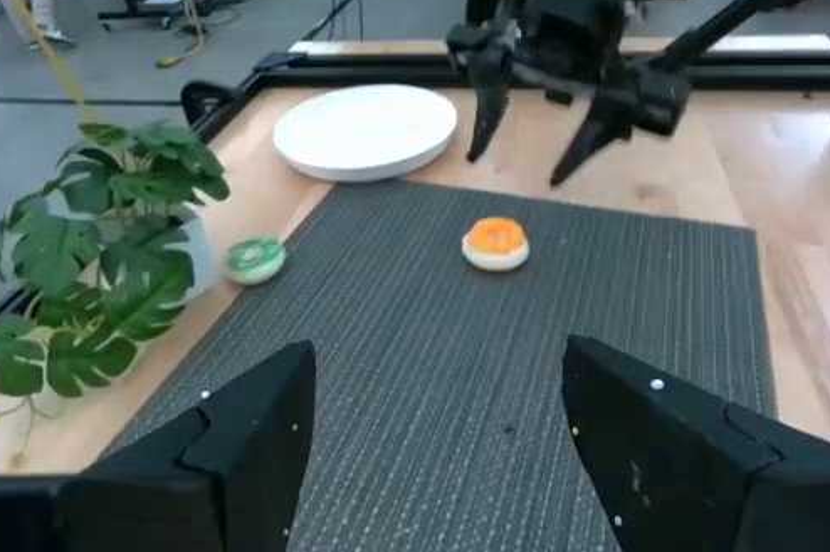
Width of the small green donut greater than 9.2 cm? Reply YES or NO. NO
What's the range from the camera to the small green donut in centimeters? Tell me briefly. It's 42.8 cm away.
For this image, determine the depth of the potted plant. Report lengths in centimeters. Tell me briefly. Approximately 33.0 cm.
